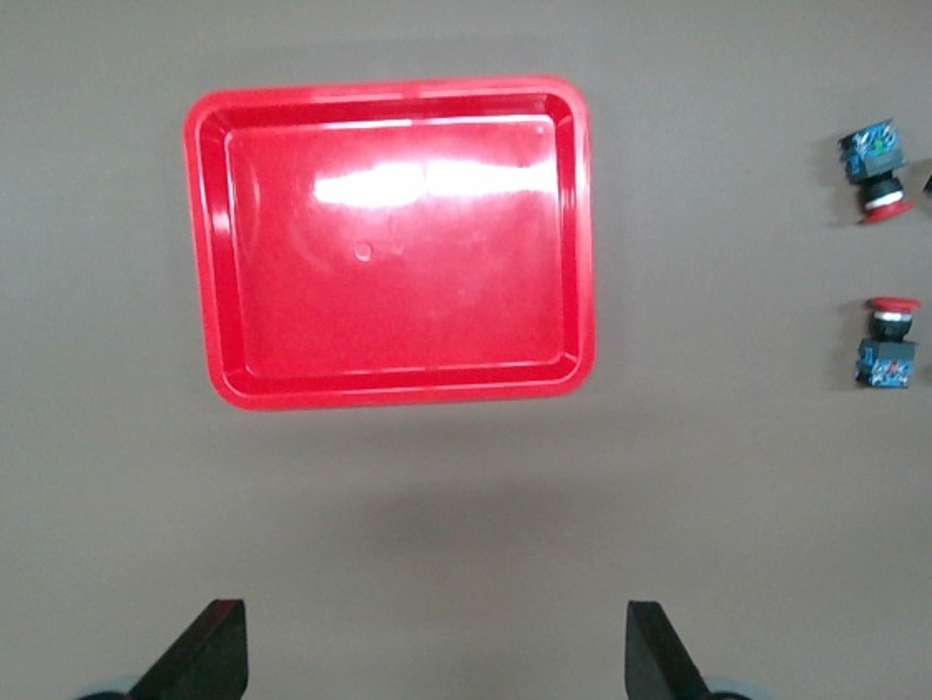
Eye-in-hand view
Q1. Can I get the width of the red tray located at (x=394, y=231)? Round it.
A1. About 0.33 meters.

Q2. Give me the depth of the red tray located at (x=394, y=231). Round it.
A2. About 0.56 meters.

